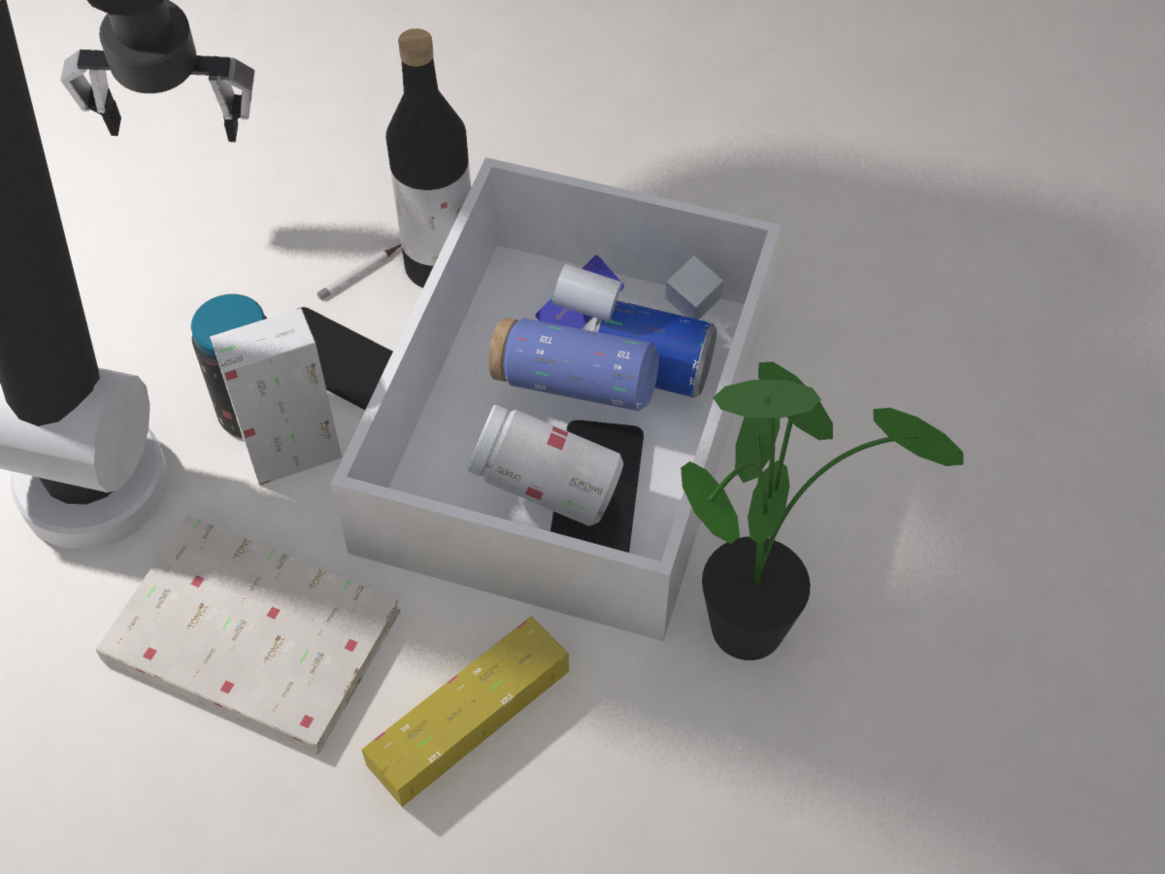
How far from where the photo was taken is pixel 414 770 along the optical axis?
49.98 inches

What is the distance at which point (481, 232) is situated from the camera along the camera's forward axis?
1553 mm

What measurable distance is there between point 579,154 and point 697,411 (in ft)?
1.194

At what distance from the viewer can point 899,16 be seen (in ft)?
6.010

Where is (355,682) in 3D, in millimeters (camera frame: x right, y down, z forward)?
(-197, 213, 1349)

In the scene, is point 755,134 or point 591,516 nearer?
point 591,516

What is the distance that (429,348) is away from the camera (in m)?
1.478

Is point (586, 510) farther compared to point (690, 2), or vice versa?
point (690, 2)

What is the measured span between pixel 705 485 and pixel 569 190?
56.5 cm

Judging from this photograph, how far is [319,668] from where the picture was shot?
1340 millimetres

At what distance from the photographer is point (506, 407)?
151.3 cm

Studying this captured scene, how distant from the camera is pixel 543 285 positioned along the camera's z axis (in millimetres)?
1599

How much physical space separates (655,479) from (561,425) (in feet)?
0.355

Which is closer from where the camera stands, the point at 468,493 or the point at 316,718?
the point at 316,718

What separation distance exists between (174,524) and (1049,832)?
2.682 ft

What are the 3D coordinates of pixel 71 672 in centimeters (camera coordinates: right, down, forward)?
(-44.7, 20.6, 135.8)

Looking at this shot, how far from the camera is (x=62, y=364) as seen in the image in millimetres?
1282
